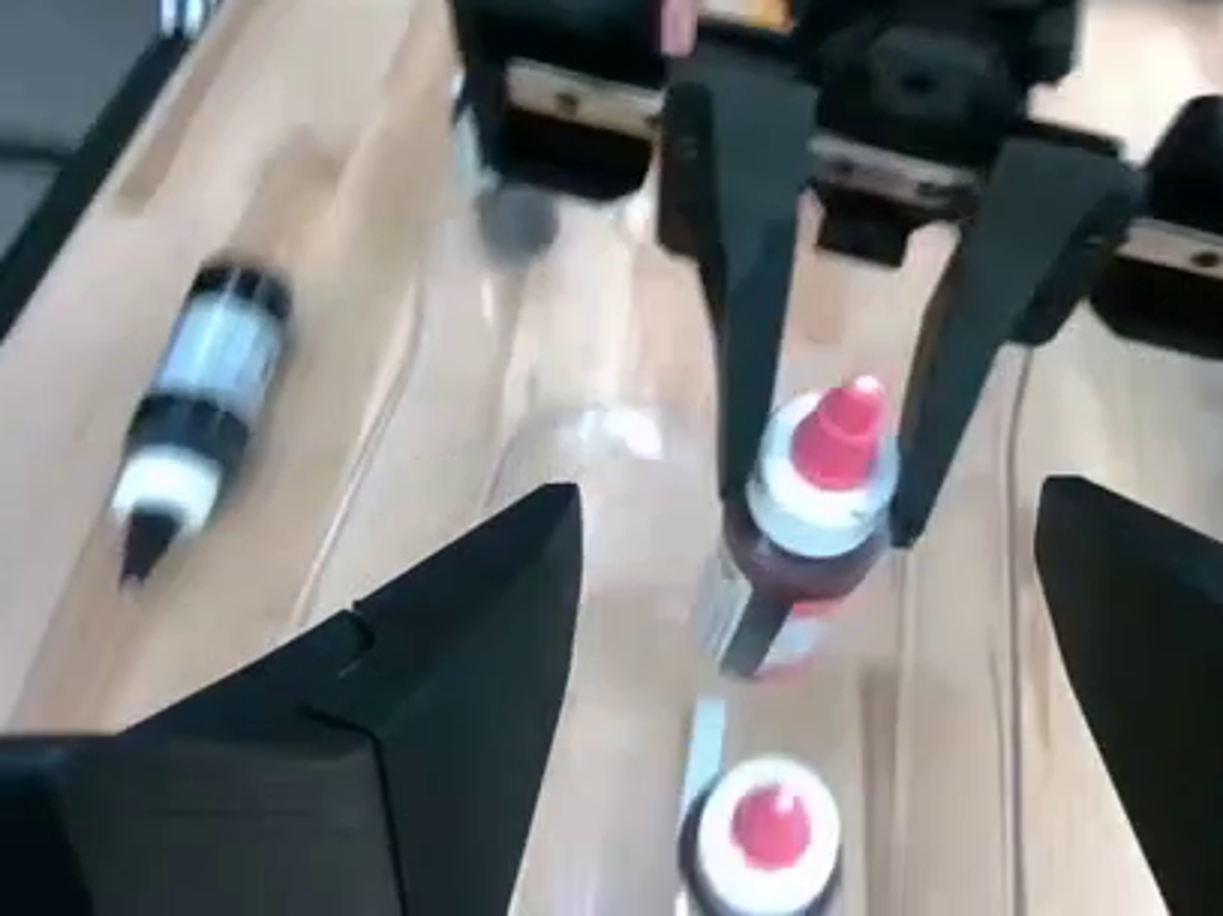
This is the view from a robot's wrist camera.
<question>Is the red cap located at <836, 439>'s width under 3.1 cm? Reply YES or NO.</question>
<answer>YES</answer>
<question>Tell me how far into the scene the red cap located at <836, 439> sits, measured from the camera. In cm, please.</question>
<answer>The camera is 16.1 cm from the red cap located at <836, 439>.</answer>
